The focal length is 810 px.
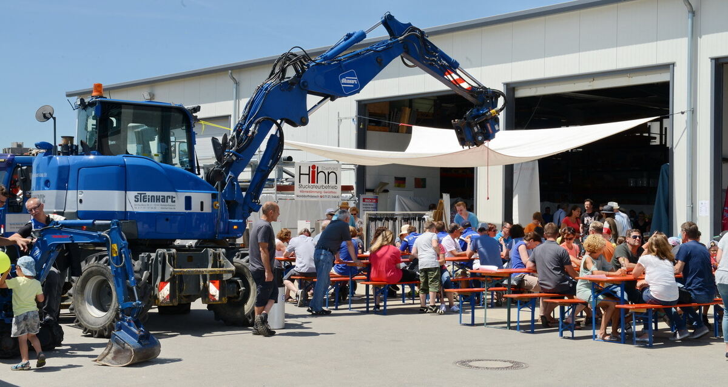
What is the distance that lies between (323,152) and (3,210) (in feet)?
25.9

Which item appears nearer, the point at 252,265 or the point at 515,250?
the point at 252,265

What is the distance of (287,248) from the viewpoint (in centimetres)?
1493

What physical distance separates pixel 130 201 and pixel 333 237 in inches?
137

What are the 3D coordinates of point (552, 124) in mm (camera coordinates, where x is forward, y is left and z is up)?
(29250, -6806, 2502)

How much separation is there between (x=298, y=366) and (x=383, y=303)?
563cm

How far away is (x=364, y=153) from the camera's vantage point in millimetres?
19188

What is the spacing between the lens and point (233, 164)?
39.7 feet

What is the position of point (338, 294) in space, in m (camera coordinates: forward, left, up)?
(14.58, 0.46, -1.81)

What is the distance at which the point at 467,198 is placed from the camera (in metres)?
29.9

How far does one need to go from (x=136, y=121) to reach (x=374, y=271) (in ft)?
15.0

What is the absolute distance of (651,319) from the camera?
10.2 m

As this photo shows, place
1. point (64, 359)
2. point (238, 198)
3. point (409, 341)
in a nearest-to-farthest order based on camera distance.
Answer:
1. point (64, 359)
2. point (409, 341)
3. point (238, 198)

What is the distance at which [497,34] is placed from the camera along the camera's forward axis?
20438 mm

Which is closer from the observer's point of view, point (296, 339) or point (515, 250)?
point (296, 339)

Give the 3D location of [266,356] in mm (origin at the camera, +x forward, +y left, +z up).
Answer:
(9078, 1095, -1828)

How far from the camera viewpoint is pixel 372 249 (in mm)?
13625

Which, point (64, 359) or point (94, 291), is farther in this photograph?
point (94, 291)

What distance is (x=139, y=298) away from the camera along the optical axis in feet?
33.3

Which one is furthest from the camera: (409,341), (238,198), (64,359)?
(238,198)

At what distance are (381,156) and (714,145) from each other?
7.08 metres

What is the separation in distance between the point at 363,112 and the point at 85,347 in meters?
15.8

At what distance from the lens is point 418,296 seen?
54.9 ft
